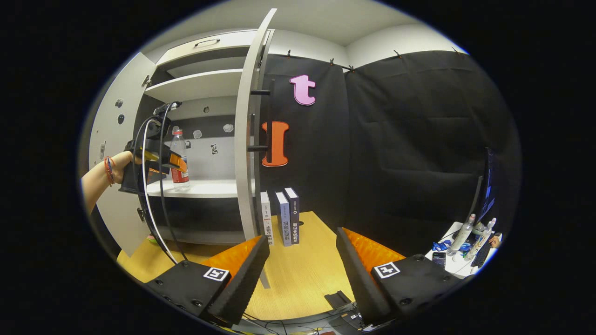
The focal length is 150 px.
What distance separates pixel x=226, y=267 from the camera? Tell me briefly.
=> Close to 7 centimeters.
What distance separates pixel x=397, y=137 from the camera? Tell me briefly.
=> Close to 74 centimeters.
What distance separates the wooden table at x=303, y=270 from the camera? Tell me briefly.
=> Close to 47 centimeters.
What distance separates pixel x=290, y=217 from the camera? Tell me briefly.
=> Close to 62 centimeters.
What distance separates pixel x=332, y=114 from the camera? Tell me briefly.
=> Close to 99 centimeters.
